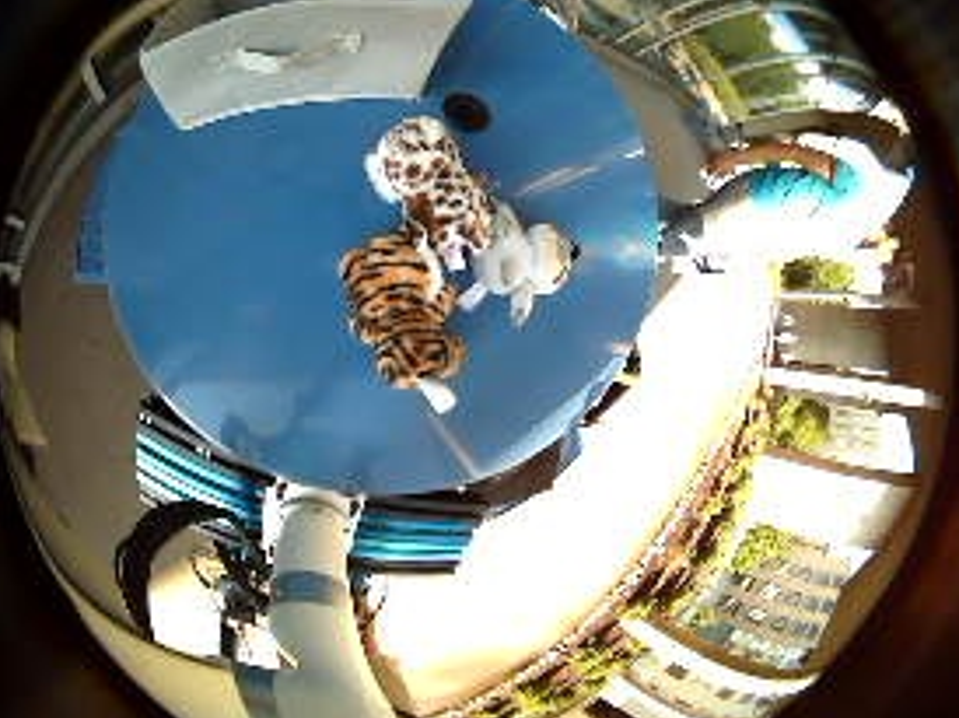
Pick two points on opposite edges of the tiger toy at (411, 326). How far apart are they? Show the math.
Real size: about 16.6 cm
Edge pixels: (368, 244), (453, 405)
Size in the image = sqrt((453 - 368)^2 + (405 - 244)^2) = 182 px
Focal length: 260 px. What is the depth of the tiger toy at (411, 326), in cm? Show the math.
Depth = focal length * real size / size in the image = 260 * 16.6 / 182 = 23.7 cm
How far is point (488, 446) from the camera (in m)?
0.36
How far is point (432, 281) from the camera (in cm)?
23.7
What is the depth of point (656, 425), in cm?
260.9
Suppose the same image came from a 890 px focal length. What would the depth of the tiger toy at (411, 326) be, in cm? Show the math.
Depth = focal length * real size / size in the image = 890 * 16.6 / 182 = 81.2 cm
